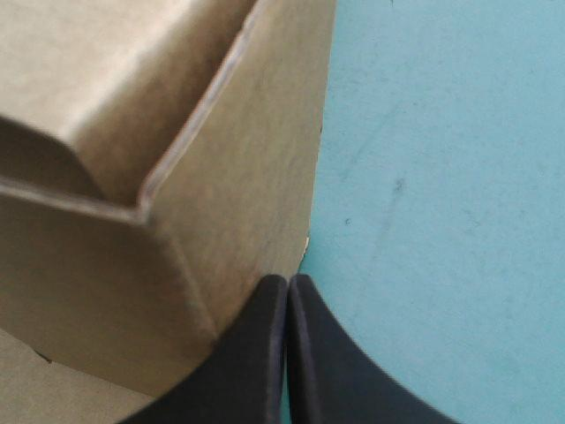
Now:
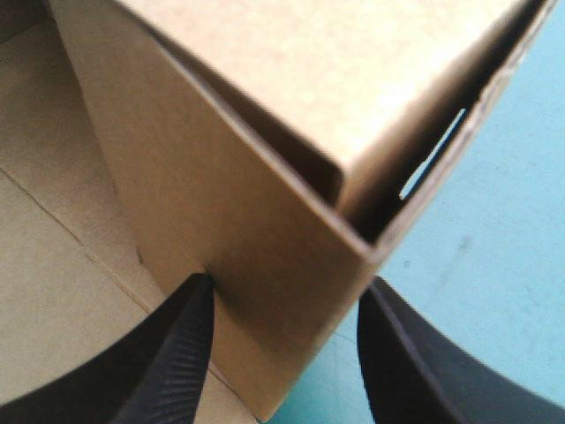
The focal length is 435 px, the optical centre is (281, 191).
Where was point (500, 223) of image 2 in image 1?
[429, 156]
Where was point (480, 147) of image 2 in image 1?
[394, 87]
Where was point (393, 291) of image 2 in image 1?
on the gripper
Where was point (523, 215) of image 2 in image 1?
[449, 142]
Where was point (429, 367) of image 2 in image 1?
on the gripper
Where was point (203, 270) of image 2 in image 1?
moved
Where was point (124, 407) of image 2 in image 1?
on the gripper
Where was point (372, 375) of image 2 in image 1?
on the gripper
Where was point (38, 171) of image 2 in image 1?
out of view
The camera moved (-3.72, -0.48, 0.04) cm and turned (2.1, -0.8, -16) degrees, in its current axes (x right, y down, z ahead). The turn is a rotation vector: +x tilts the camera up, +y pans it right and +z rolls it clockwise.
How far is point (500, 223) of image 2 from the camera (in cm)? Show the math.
Match in image 1: (429, 156)
Lens distortion: small
Corrected for the turn = (429, 156) rotated by (-2.1, 0.8, 16) degrees = (437, 215)
Shift in x = 437 - 500 = -63 px
Pixels from centre = 437 - 281 = 156 px
Depth = (focal length * move right - pixels from centre * move ahead) / shift = (435 * (-3.72) - 156 * 0.04) / (-63) = (-1618.2 - 6.24) / (-63) = -1624.44 / (-63) = 25.8 cm
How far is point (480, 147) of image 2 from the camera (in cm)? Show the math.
Match in image 1: (394, 87)
Lens distortion: small
Corrected for the turn = (394, 87) rotated by (-2.1, 0.8, 16) degrees = (422, 139)
Shift in x = 422 - 480 = -58 px
Pixels from centre = 422 - 281 = 141 px
Depth = (focal length * move right - pixels from centre * move ahead) / shift = (435 * (-3.72) - 141 * 0.04) / (-58) = (-1618.2 - 5.64) / (-58) = -1623.84 / (-58) = 28.0 cm
